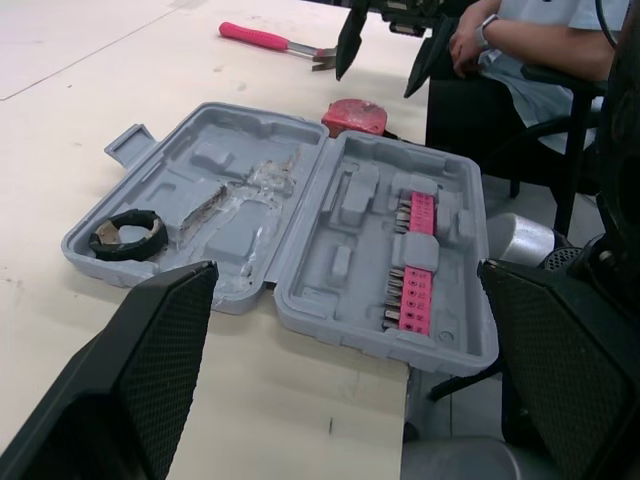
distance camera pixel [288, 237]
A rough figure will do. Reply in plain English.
250 millimeters.
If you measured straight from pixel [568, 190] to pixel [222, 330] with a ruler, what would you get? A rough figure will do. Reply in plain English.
934 millimeters or so.
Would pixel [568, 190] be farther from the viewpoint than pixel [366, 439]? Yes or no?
Yes.
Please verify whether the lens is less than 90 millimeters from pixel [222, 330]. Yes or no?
No.
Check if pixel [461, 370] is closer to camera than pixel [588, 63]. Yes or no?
Yes.
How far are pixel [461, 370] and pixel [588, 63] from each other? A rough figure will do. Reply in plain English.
It comes to 810 millimeters.
